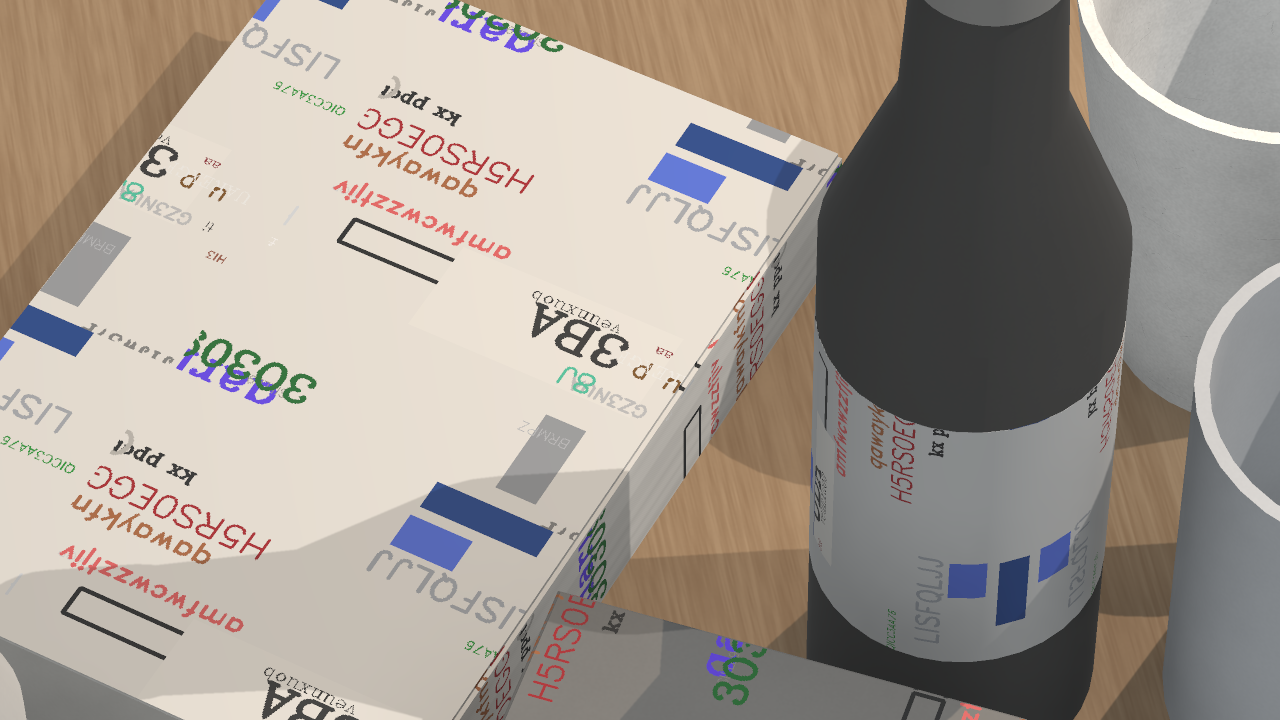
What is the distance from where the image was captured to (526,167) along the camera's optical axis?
1.25 metres

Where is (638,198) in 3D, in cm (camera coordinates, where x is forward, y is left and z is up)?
(124.6, 0.0, 3.5)

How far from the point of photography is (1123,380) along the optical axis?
125.4 centimetres

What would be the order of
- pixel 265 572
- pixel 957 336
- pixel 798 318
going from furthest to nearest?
pixel 798 318 > pixel 265 572 > pixel 957 336

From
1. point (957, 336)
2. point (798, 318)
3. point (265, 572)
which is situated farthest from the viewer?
point (798, 318)

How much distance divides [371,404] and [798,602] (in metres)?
0.10

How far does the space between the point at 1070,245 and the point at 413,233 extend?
8.19 inches

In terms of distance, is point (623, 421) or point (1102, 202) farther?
point (623, 421)

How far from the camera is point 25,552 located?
118.8cm

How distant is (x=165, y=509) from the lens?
119.5 centimetres

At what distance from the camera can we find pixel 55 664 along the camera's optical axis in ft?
3.86

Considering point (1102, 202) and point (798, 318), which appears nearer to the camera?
point (1102, 202)

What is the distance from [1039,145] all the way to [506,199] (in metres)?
0.21

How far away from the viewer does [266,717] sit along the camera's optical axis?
1.16 metres

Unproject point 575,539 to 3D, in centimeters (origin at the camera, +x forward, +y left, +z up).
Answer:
(118.9, 1.3, -3.7)

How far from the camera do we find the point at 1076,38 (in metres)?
1.31

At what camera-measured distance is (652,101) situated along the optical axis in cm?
126.3

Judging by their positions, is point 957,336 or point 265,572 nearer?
point 957,336

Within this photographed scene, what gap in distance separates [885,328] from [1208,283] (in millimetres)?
139

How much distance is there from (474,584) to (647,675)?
2.49 inches

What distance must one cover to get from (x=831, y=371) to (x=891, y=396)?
0.059 ft

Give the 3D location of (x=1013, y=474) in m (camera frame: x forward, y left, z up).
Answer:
(1.112, -0.072, -0.022)

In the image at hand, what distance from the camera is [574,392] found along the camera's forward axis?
1.21 metres
